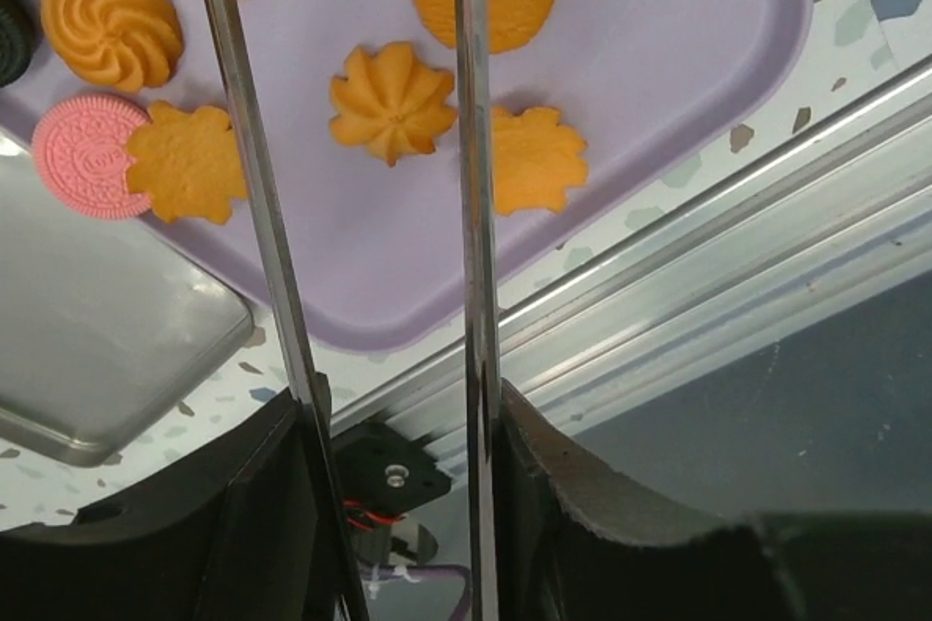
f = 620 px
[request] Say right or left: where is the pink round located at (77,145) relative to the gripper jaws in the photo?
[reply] left
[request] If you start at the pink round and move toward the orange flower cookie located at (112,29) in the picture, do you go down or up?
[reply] up
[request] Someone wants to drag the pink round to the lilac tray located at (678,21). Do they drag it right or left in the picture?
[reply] right
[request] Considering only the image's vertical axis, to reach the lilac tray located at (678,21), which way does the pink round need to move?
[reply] up
